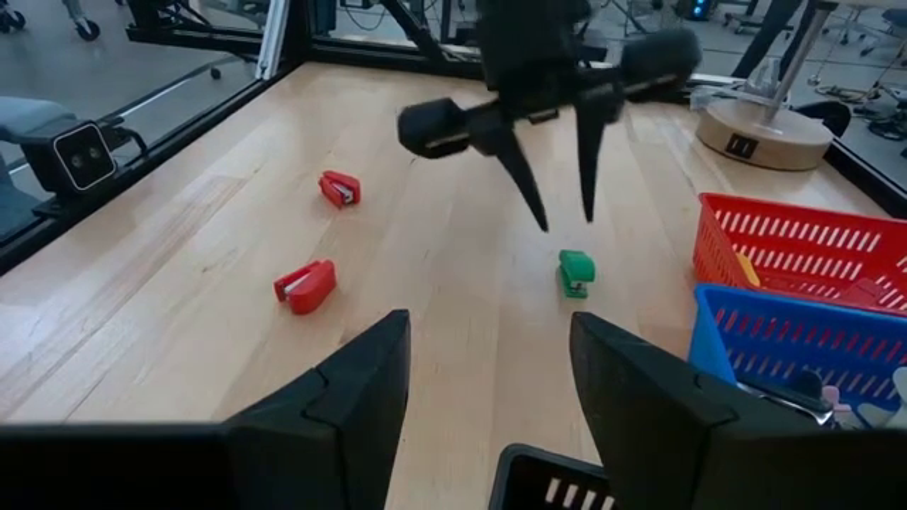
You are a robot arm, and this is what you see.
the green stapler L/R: right
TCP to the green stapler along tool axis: 8 in
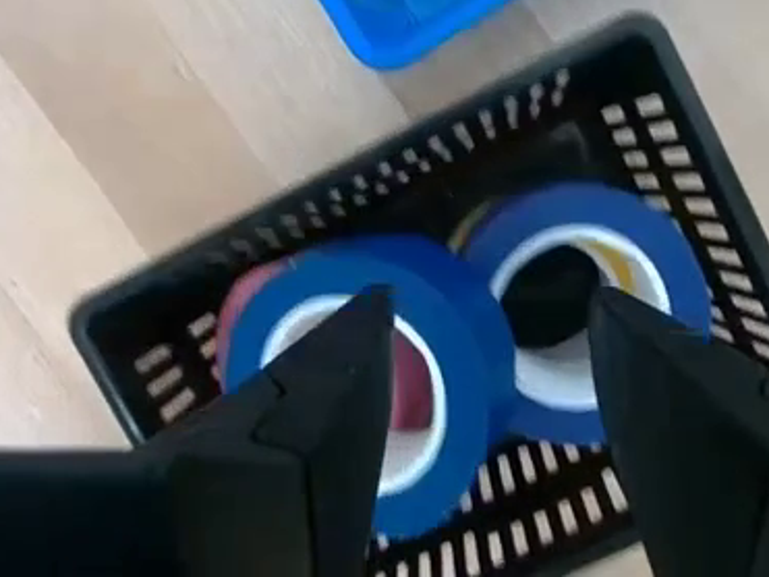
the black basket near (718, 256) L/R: right
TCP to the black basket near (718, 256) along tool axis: 2 in
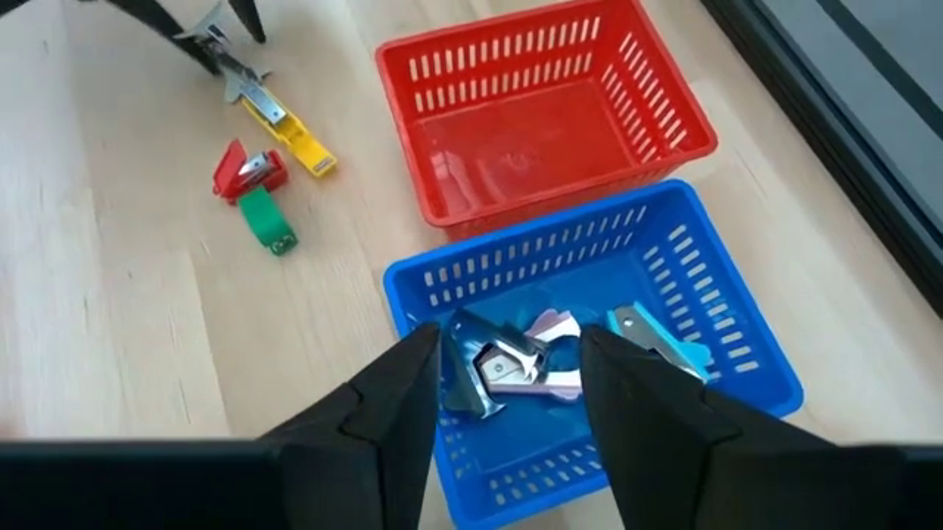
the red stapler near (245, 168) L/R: left
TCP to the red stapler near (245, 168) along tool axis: 7 in
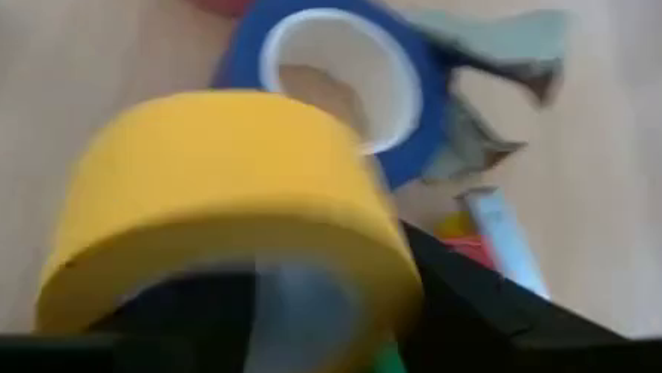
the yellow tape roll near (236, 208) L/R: left
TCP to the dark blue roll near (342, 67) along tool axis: 2 in
